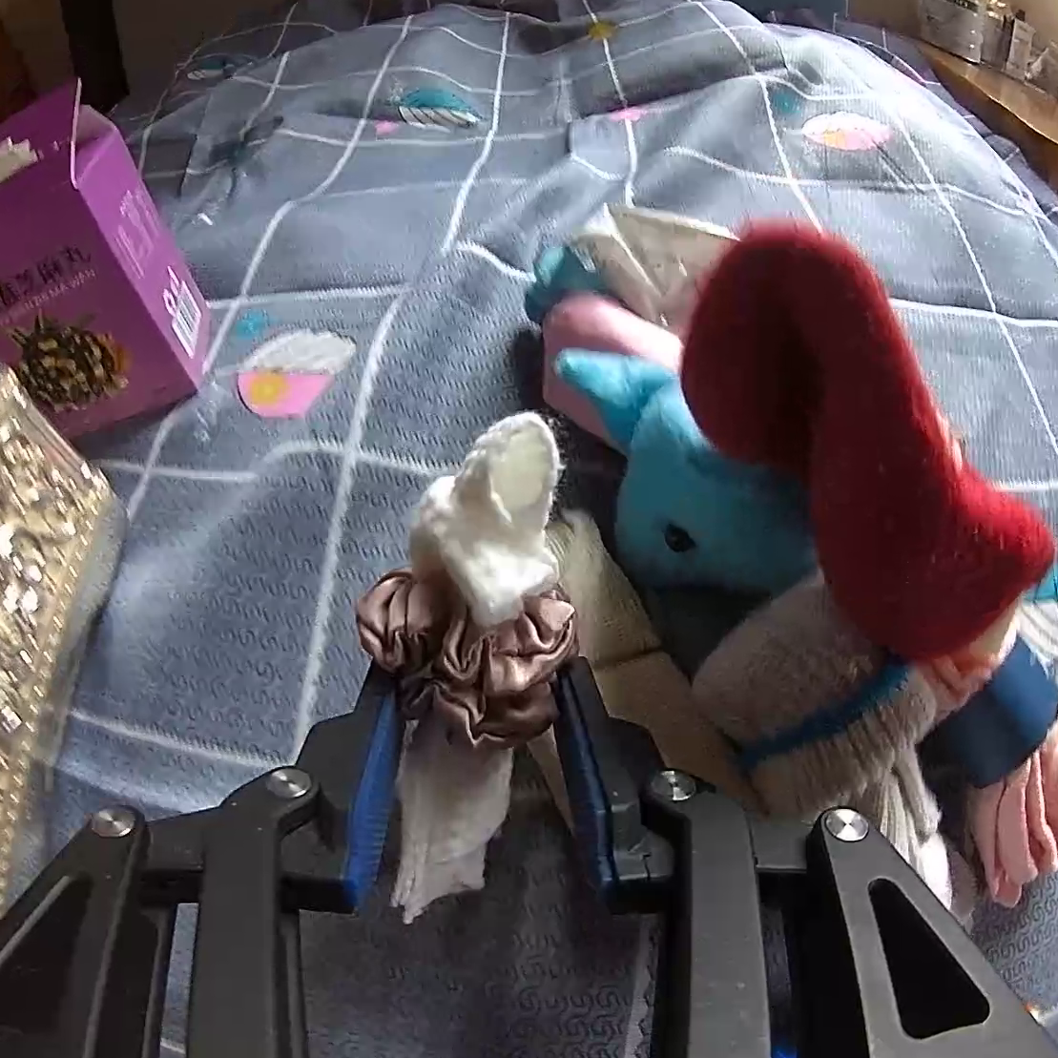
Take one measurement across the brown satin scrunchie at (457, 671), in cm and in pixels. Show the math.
Actual size ≈ 3.5 cm
Edge pixels: (365, 649), (552, 673)
Size in the image = √((552 - 365)² + (673 - 649)²) = 189 px
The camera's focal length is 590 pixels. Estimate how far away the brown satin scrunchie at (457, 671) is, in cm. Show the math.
Depth = focal length · actual size / size in the image = 590 · 3.5 / 189 = 10.9 cm
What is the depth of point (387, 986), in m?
0.118
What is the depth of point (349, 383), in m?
0.203
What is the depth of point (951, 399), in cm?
19.0
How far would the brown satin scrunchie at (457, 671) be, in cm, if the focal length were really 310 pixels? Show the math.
Depth = focal length · actual size / size in the image = 310 · 3.5 / 189 = 5.7 cm
